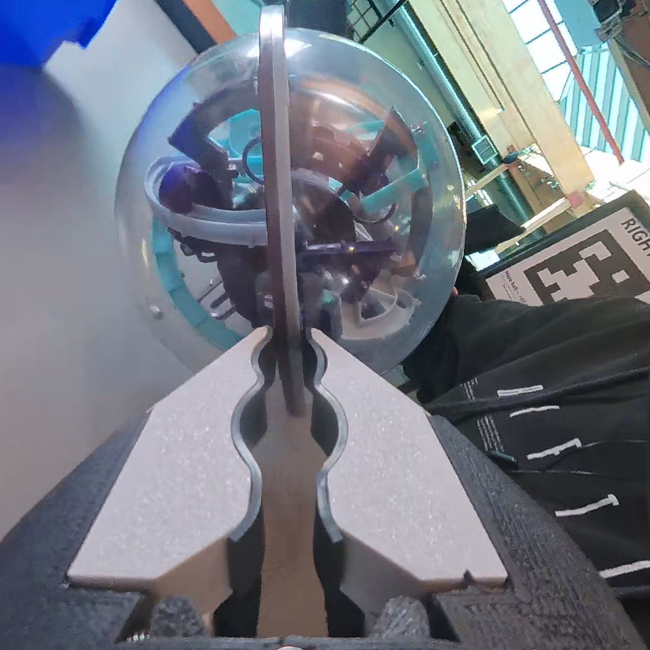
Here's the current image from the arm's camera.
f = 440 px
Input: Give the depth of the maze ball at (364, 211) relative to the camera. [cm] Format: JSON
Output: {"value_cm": 16.0}
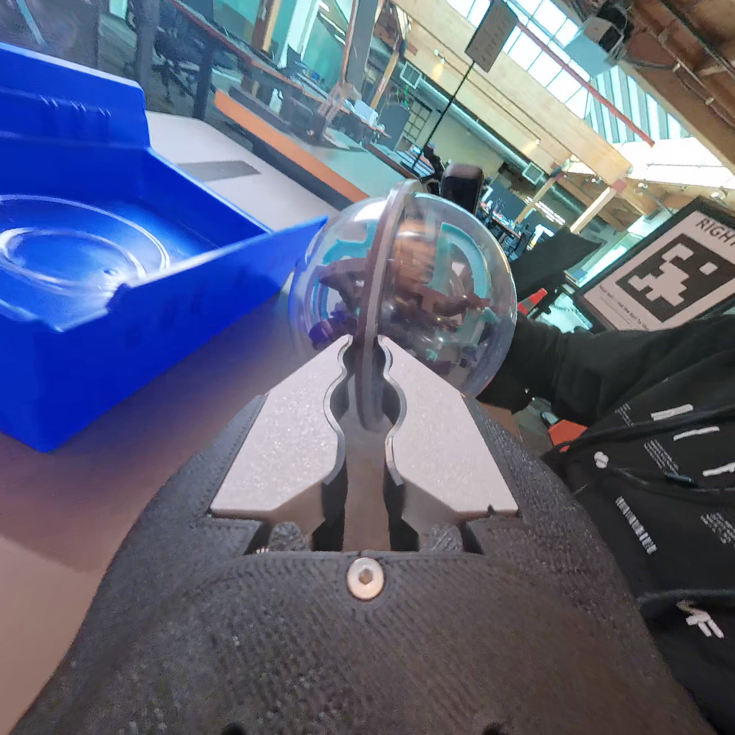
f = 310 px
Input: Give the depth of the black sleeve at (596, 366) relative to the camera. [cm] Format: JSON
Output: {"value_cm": 44.0}
